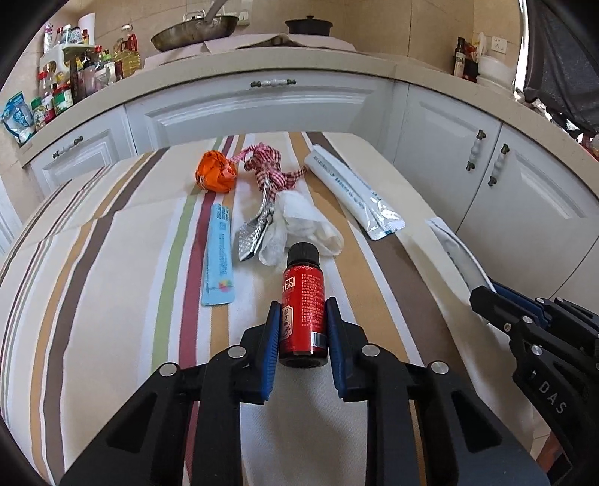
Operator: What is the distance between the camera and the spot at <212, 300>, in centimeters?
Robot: It's about 13.6 cm away.
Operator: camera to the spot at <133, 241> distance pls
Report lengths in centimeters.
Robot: About 17.4 cm from the camera.
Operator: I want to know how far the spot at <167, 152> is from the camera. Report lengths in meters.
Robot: 0.332 m.
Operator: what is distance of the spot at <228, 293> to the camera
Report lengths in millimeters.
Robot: I'd say 141 mm.
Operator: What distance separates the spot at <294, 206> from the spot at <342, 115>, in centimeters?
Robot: Approximately 62.2 cm.
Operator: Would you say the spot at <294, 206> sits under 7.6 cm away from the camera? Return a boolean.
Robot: false
